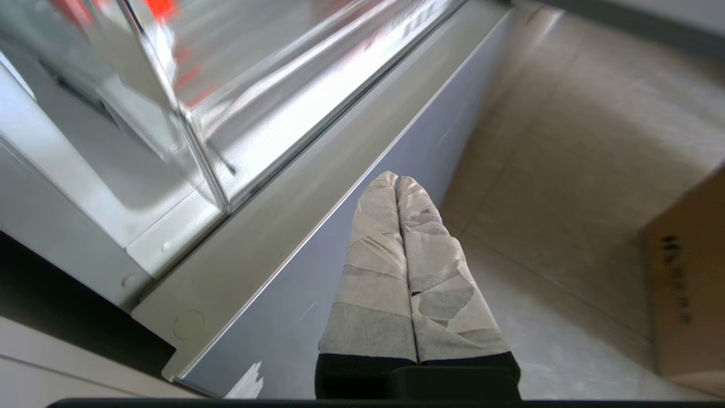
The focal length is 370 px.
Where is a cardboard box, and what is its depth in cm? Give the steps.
Position in the image: (683, 237)
Edges: (683, 197), (683, 384)
Apparent size = 384 - 197 = 187 px
Real size ≈ 50.1 cm
Distance = focal length × real size / apparent size = 370 × 50.1 / 187 = 99.1 cm
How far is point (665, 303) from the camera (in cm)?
103.0
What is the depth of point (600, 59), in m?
1.838
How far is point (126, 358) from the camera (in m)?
0.266
